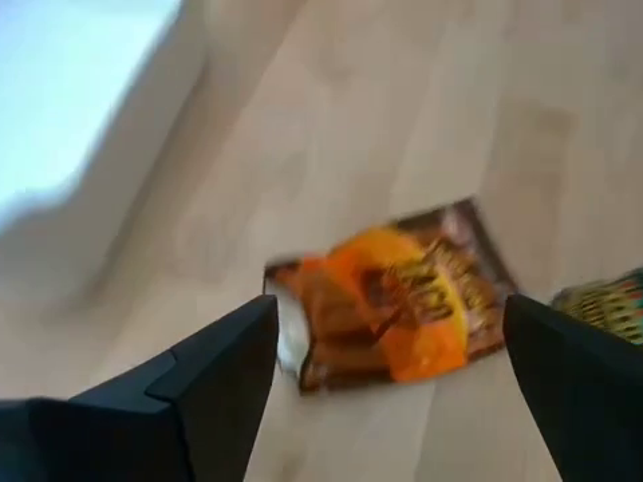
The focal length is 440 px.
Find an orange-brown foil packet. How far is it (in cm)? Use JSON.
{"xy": [393, 303], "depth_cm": 19.6}
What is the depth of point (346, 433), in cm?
18.5
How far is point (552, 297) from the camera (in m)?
0.23
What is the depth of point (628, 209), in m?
0.26
